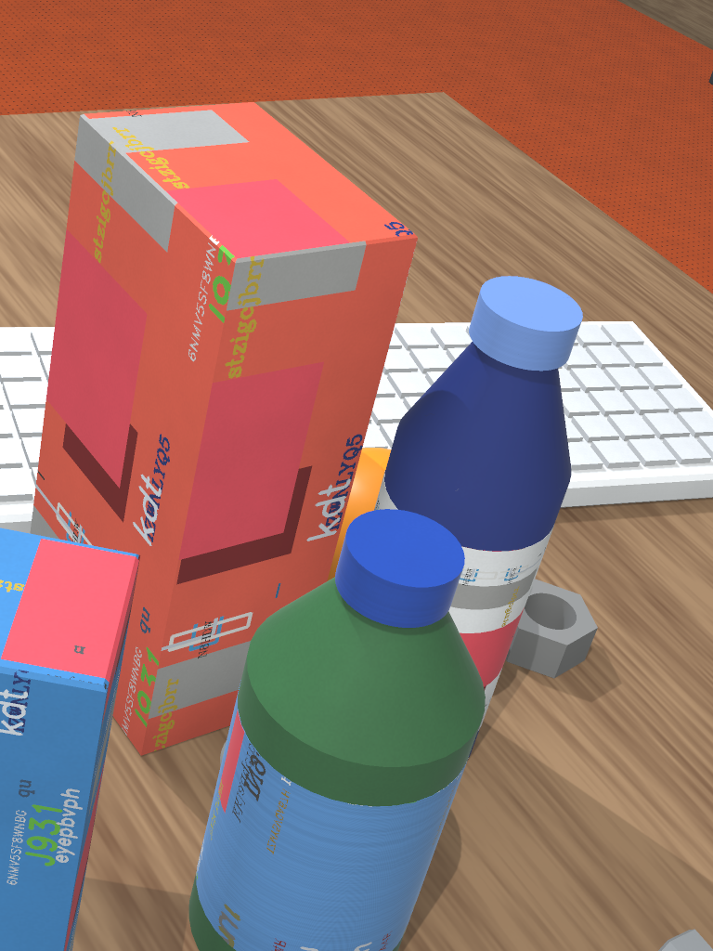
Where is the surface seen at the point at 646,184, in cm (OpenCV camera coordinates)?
(58.8, -58.9, 315.6)

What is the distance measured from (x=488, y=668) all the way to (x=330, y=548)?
0.06 metres

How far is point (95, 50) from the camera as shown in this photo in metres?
3.10

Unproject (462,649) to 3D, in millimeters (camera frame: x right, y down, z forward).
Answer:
(27, 45, 400)

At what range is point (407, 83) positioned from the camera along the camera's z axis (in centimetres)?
332.3

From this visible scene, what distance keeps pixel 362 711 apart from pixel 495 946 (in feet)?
0.43

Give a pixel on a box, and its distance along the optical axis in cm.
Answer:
(211, 385), 42.0 cm

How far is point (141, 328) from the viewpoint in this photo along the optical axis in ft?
1.46

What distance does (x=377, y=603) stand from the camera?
14.73 inches

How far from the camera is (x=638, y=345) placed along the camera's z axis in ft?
2.51

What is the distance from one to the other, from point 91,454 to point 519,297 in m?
0.14

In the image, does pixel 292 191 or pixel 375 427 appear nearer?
pixel 292 191

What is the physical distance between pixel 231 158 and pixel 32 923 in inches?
9.03

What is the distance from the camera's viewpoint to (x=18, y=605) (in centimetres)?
28.0

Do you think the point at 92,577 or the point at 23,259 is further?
the point at 23,259

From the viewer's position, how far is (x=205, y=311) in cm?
41.5

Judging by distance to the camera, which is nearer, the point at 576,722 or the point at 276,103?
the point at 576,722

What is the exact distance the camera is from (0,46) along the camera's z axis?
3017 millimetres
